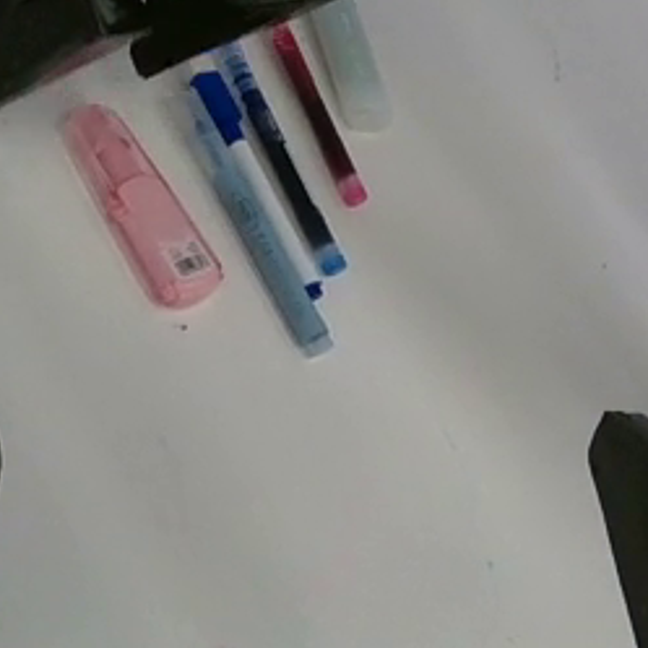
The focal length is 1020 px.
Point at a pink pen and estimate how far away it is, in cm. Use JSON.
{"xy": [162, 240], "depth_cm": 36.9}
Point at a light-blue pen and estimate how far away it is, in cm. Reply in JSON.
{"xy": [238, 193], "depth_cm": 39.4}
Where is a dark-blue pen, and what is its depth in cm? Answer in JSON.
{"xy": [238, 68], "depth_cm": 42.5}
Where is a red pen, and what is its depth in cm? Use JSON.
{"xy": [295, 63], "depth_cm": 44.3}
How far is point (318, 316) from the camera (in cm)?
38.4
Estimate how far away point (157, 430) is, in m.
0.337
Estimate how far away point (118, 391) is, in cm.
33.7
